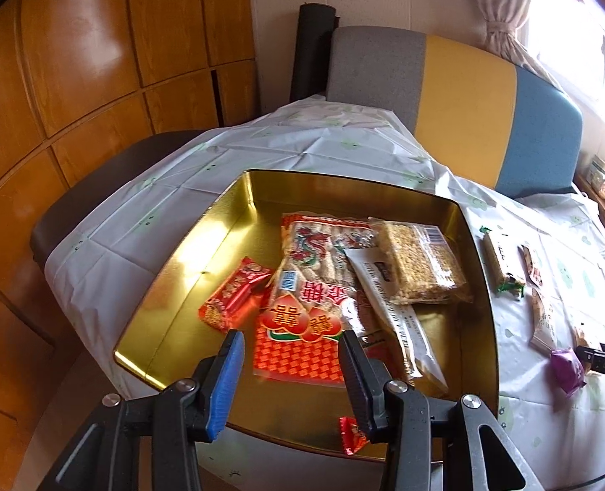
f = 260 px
* **camera distance difference the spot at pixel (x=154, y=89) vs the spot at pixel (x=382, y=427) (inches):** 25.4
* **the spot at pixel (x=227, y=137) range from camera (inches):** 22.0
* **the spot at pixel (x=166, y=104) camera distance (inches):** 30.7
* **the spot at pixel (x=418, y=310) camera depth (inches):** 8.7
* **depth reading for the spot at pixel (x=397, y=187) (inches):** 11.4
* **estimated 3D distance, the spot at pixel (x=216, y=212) to the spot at pixel (x=166, y=104) (inches):** 32.7
